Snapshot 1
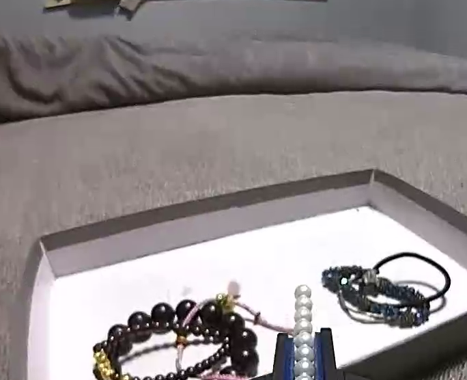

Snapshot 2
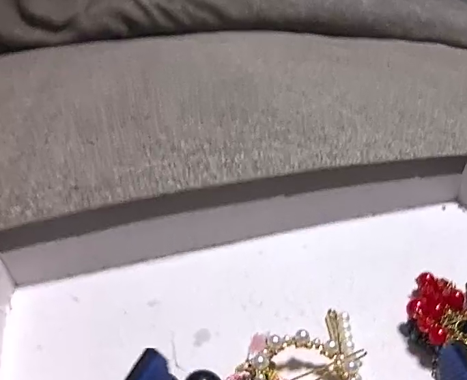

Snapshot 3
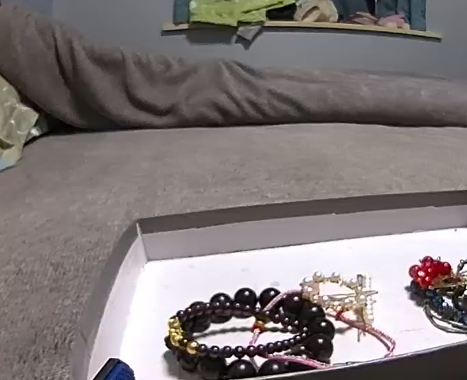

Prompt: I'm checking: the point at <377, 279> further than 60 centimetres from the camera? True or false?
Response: False.

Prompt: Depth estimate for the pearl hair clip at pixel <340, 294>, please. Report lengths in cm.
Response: 24.1 centimetres.

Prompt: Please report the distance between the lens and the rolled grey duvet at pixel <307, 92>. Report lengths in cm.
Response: 91.7 centimetres.

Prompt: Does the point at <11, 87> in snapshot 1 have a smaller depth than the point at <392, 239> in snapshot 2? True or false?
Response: False.

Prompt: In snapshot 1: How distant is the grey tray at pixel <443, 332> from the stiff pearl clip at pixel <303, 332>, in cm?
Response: 9.9 centimetres.

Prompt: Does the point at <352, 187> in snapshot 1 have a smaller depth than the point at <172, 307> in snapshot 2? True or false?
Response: False.

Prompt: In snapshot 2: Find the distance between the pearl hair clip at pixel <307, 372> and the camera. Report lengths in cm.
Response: 15.1 centimetres.

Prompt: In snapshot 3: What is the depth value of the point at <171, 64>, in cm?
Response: 97.4 centimetres.

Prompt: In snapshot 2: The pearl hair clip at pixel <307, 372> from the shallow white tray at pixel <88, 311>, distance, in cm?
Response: 10.3 centimetres.

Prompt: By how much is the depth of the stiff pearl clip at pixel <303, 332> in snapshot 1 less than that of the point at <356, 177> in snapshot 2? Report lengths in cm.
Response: 11.0 centimetres.

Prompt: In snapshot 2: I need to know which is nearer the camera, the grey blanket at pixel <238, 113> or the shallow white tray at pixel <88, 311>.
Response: The shallow white tray.

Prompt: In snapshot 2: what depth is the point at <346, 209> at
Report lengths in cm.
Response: 23.3 centimetres.

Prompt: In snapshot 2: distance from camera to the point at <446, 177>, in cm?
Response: 24.4 centimetres.

